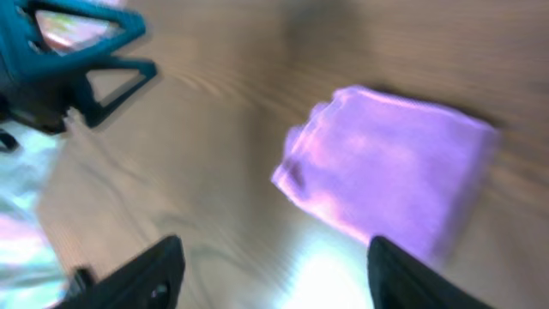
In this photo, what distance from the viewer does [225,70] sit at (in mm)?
430

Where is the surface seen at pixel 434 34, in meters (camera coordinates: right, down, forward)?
(0.162, -0.118, 0.275)

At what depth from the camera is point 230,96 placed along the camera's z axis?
41.0cm

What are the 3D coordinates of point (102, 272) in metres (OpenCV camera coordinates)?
(-0.297, 0.209, 0.484)

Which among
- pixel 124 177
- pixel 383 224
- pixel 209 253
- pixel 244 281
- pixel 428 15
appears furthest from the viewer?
pixel 124 177

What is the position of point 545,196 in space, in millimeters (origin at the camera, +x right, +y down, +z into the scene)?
(204, 32, 206)

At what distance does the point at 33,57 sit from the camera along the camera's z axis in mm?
160

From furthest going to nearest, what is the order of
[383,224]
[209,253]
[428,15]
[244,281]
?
[209,253] > [244,281] > [428,15] > [383,224]

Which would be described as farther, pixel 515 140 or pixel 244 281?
pixel 244 281

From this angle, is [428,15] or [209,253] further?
[209,253]

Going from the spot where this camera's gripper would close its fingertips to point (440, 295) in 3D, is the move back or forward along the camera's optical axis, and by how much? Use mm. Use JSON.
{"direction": "back", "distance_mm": 38}

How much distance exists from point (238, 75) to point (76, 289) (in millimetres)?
487

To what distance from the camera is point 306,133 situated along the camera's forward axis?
11.07 inches

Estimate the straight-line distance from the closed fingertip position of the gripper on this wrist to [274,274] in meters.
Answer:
0.236

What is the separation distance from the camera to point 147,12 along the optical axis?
2.015 ft

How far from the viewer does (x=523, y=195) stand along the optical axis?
8.36 inches

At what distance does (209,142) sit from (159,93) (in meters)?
0.180

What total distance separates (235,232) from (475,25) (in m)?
0.335

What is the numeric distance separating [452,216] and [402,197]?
3.8cm

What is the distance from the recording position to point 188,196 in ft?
1.347

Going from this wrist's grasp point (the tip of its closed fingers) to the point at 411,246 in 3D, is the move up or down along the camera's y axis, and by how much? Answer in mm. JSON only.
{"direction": "down", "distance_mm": 36}

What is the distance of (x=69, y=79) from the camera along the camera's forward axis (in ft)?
0.573

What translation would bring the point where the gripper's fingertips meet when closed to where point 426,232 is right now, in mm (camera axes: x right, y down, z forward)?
(117, 25, 114)

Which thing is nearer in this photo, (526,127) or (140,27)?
(140,27)

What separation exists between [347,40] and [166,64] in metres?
0.352

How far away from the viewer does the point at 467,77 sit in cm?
25.1

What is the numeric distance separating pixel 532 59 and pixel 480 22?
56 mm
